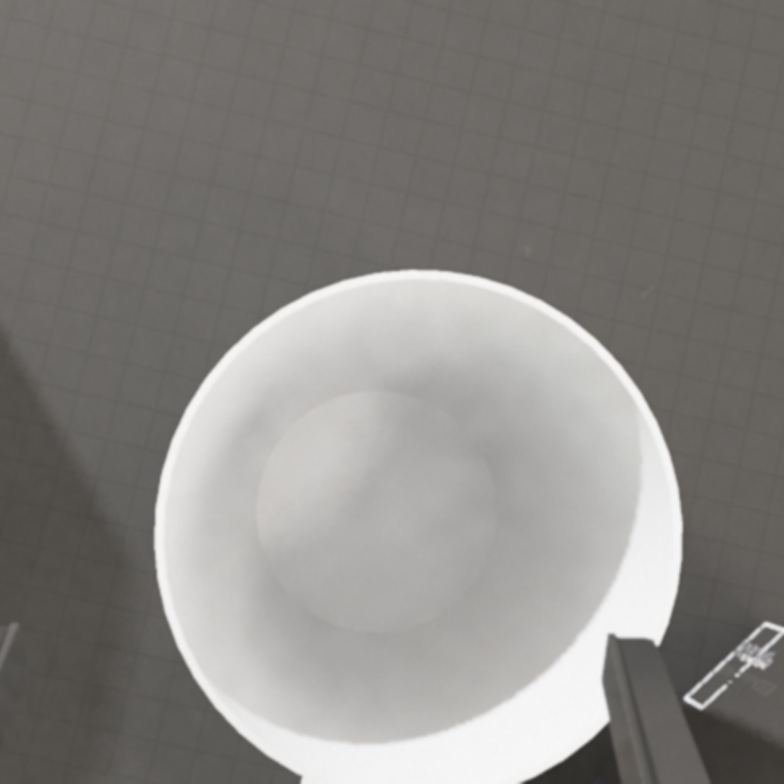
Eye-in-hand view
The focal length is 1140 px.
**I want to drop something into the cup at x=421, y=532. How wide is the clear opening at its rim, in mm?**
89

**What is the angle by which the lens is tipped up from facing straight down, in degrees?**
6

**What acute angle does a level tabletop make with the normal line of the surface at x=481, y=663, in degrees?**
8

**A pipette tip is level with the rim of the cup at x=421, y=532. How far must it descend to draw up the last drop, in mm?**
110

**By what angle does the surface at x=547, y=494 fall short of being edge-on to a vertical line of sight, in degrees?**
9

